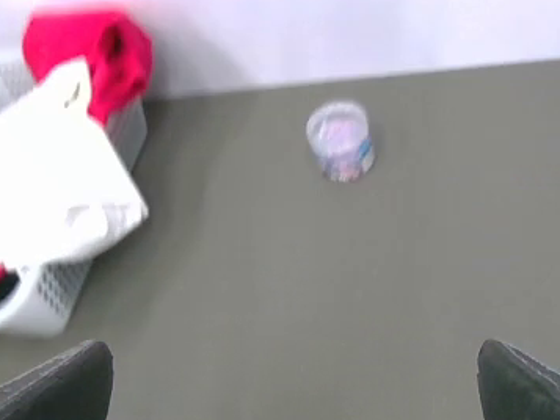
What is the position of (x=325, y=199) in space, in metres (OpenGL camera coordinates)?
(0.046, 0.009, -0.615)

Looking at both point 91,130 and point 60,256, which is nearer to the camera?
point 60,256

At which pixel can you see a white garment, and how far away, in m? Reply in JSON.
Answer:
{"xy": [29, 188], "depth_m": 0.594}

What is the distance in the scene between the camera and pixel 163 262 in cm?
62.9

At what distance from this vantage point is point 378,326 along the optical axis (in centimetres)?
51.4

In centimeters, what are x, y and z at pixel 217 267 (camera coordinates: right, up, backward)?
(-6.1, -5.7, -60.5)

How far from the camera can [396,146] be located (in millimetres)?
629

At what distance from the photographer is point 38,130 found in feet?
2.101

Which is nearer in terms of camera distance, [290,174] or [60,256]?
[60,256]

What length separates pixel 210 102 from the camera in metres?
0.758

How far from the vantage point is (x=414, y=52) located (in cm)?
66.6

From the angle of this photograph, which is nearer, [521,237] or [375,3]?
[521,237]

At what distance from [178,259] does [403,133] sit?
26.4 centimetres

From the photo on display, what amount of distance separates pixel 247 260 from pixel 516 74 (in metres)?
0.338

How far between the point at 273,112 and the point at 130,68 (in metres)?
0.169

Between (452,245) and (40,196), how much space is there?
37.5cm

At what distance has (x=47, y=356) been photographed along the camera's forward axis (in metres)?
0.601

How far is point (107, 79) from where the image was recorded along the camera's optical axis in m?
0.615
